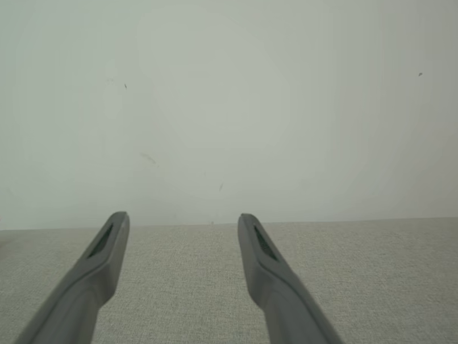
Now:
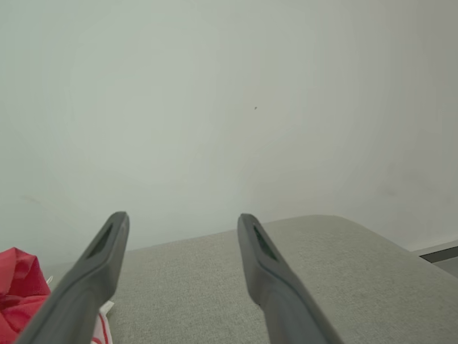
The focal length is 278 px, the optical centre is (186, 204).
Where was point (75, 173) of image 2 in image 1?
[193, 133]
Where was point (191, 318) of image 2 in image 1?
[352, 318]
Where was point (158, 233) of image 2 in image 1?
[269, 208]
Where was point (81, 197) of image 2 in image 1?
[195, 159]
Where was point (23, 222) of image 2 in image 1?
[137, 178]
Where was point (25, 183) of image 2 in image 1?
[144, 139]
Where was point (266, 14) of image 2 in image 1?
out of view
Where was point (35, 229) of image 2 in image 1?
[147, 186]
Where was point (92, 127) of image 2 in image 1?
[219, 84]
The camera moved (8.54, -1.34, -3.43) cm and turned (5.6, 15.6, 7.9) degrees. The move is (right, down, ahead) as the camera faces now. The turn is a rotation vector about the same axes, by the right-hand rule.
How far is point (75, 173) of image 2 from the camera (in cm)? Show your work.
In image 1: (193, 133)
Lens distortion: small
Corrected for the turn = (193, 133) rotated by (-5.6, -15.6, -7.9) degrees = (108, 164)
Disparity in x = 108 − 75 = 33 px
Pixels from centre = 108 − 186 = -78 px
Depth = (focal length × move right − pixels from centre × move ahead) / disparity = (278 × 8.54 − (-78) × (-3.43)) / 33 = (2374.12 − 267.54) / 33 = 2106.58 / 33 = 63.8 cm
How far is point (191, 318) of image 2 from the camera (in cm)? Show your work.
In image 1: (352, 318)
Lens distortion: small
Corrected for the turn = (352, 318) rotated by (-5.6, -15.6, -7.9) degrees = (280, 318)
Disparity in x = 280 − 191 = 89 px
Pixels from centre = 280 − 186 = 94 px
Depth = (focal length × move right − pixels from centre × move ahead) / disparity = (278 × 8.54 − 94 × (-3.43)) / 89 = (2374.12 − (-322.42)) / 89 = 2696.54 / 89 = 30.3 cm
